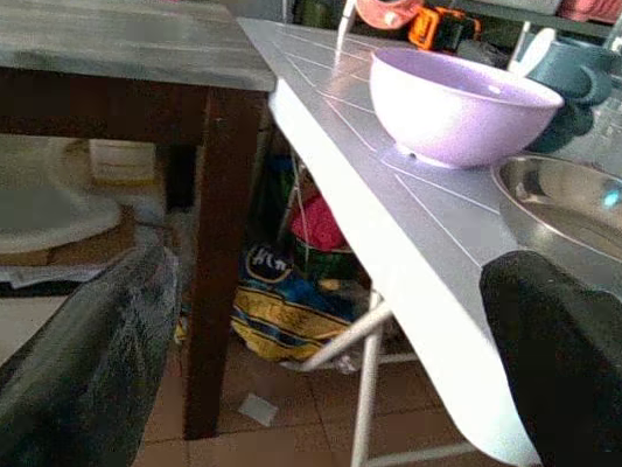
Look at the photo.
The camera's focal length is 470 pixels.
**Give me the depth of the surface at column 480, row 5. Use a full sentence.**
The surface at column 480, row 5 lies at roughly 33.9 inches from the camera.

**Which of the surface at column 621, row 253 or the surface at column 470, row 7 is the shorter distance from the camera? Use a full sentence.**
The nearer to the camera, of the surface at column 621, row 253 and the surface at column 470, row 7, is the surface at column 621, row 253.

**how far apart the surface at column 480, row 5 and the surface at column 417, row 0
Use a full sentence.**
As the crow flies, the surface at column 480, row 5 to the surface at column 417, row 0 is 6.1 inches.

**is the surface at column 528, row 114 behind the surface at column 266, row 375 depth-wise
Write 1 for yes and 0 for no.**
0

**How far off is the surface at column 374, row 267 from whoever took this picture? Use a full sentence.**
Measured from the camera, the surface at column 374, row 267 is 11.4 inches away.

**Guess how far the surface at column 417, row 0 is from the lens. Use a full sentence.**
The surface at column 417, row 0 sits 30.7 inches from the camera.

